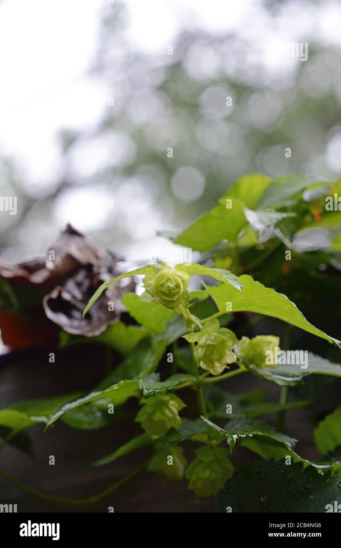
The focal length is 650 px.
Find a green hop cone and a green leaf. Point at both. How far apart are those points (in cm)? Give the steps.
Green hop cone: pixel (213, 347), depth: about 34.4 cm
Green leaf: pixel (243, 404), depth: about 47.2 cm
Offset across the image: about 6.4 cm
Depth offset = 47.2 - 34.4 = 12.8 cm
Distance = sqrt(offset across the image^2 + depth offset^2) = sqrt(6.4^2 + 12.8^2) = 14.3 cm
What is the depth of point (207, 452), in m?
0.372
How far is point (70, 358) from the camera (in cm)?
50.7
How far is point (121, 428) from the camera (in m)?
0.481
